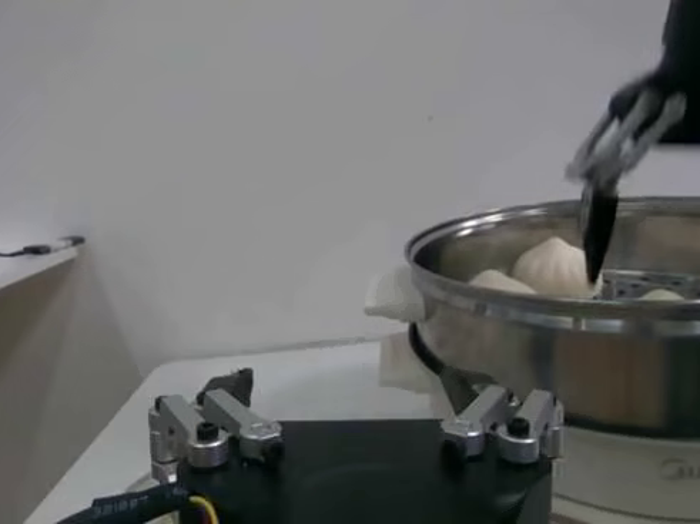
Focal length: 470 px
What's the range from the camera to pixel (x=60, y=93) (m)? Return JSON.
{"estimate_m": 0.641}

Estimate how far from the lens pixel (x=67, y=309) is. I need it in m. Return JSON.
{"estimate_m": 0.722}

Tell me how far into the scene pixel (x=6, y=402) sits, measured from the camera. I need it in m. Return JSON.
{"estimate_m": 0.762}

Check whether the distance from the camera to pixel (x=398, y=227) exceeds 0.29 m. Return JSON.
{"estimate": true}

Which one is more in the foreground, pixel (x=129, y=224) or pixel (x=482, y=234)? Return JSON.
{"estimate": "pixel (x=482, y=234)"}

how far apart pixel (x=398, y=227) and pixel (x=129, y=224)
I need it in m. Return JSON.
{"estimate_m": 0.404}

